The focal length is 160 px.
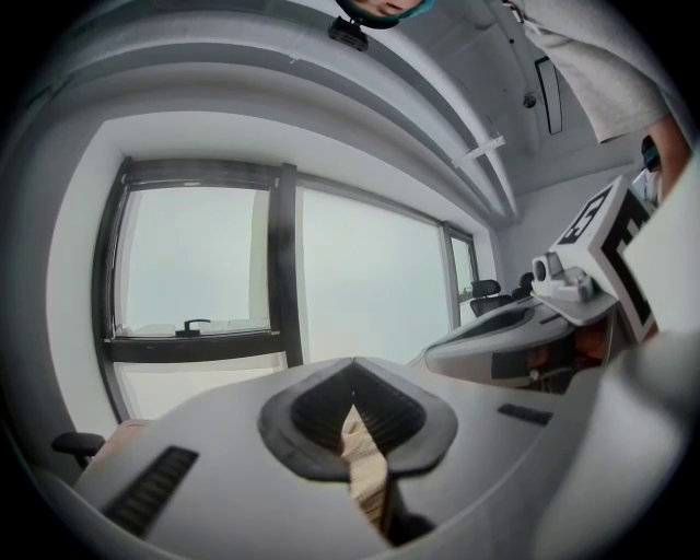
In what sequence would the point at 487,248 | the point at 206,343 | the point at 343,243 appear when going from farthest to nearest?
the point at 487,248 → the point at 343,243 → the point at 206,343

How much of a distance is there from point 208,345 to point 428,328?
1.541 meters

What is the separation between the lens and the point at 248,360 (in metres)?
0.609

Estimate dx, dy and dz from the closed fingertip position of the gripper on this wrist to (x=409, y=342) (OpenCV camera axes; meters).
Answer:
(0.449, 0.452, 1.097)

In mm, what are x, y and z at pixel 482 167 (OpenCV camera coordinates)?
(1331, -1127, 1212)

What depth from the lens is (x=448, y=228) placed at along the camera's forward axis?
5.684 feet

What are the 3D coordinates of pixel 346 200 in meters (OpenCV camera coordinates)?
(-0.038, -0.558, 1.107)

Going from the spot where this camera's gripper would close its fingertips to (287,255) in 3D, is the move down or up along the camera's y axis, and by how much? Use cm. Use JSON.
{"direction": "up", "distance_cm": 16.1}

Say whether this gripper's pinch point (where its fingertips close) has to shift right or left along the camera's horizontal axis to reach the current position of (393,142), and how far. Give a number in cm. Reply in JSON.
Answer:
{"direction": "right", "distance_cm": 27.7}

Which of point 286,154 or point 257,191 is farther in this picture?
point 257,191

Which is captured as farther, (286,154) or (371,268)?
(371,268)

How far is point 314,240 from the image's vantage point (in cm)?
92.9

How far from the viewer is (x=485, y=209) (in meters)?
1.984

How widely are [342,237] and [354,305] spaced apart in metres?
0.438

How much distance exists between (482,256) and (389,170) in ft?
7.053

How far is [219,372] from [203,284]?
392 mm

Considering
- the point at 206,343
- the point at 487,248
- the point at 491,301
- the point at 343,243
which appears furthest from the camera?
the point at 487,248

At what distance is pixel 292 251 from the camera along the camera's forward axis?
29.13 inches

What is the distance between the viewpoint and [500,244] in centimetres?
228.1

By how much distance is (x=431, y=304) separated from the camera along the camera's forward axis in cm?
144.7

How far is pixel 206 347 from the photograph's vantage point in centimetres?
51.8

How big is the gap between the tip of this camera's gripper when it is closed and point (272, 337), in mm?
686

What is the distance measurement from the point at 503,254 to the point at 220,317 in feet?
12.074

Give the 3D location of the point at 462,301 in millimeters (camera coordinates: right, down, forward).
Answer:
(1326, 271, 1750)

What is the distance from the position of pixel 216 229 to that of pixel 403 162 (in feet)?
3.856

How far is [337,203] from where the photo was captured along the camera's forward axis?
3.474ft

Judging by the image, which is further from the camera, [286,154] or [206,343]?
[286,154]
